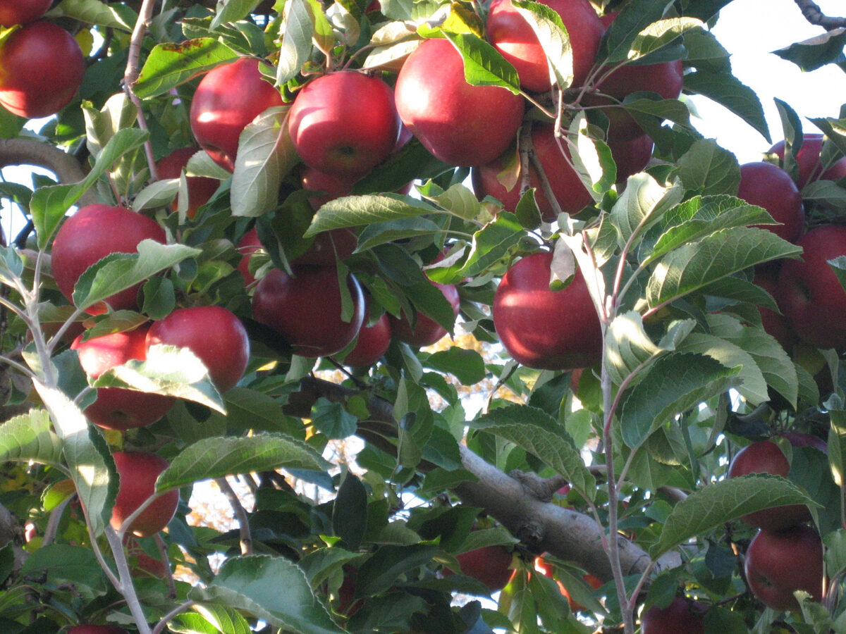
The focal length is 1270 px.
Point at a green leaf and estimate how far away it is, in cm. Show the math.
Location: (237, 459)
Endpoints: (159, 476), (313, 449)
Apparent size = √((313 − 159)² + (476 − 449)²) = 156 px
Actual size ≈ 9.1 cm
Distance = focal length × actual size / apparent size = 1270 × 9.1 / 156 = 74.1 cm
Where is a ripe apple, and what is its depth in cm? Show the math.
Location: (453, 107)
Endpoints: (405, 63), (503, 151)
Apparent size = √((503 − 405)² + (151 − 63)²) = 132 px
Actual size ≈ 8.8 cm
Distance = focal length × actual size / apparent size = 1270 × 8.8 / 132 = 84.7 cm
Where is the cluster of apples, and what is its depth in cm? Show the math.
Location: (781, 532)
Endpoints: (770, 440), (789, 609)
Apparent size = √((789 − 770)² + (609 − 440)²) = 170 px
Actual size ≈ 13.9 cm
Distance = focal length × actual size / apparent size = 1270 × 13.9 / 170 = 103.8 cm
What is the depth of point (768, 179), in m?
0.984
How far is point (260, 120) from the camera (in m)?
0.927
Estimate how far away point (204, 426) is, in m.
0.989
